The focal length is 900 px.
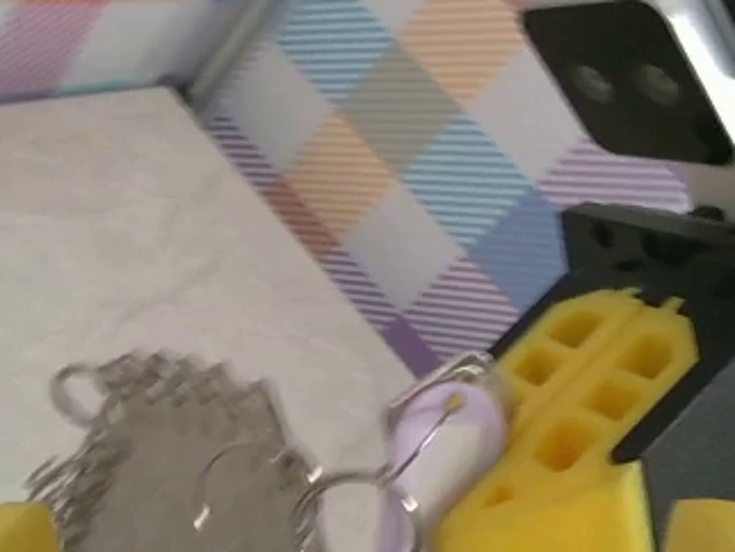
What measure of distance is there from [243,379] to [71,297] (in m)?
0.127

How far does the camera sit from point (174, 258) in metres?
0.657

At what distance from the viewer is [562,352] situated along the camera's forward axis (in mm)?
182

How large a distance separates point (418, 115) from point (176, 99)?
218 mm

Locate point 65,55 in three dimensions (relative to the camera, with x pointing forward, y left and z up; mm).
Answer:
(683, 236, 172)

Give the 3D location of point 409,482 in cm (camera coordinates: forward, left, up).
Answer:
(15.9, -0.7, -3.6)

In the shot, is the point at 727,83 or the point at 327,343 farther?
the point at 327,343

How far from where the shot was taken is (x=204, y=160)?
762 mm

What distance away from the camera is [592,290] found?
0.634 ft

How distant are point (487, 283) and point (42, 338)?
0.390 meters

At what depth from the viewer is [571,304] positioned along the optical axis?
0.628 ft

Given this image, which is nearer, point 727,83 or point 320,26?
point 727,83

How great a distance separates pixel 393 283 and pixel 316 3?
0.866 ft

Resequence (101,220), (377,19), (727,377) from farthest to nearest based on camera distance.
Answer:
1. (377,19)
2. (101,220)
3. (727,377)

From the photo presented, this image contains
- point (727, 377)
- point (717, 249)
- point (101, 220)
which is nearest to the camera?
point (727, 377)

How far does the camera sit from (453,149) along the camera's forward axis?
768 millimetres

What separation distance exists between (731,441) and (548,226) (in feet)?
1.952

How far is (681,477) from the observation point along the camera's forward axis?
156 mm

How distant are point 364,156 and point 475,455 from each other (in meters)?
0.660

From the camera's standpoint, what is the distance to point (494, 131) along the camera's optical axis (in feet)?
2.450

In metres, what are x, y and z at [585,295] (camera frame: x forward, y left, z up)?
(0.192, -0.046, -0.004)

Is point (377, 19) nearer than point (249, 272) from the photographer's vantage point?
No

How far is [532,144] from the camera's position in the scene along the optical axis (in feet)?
2.407
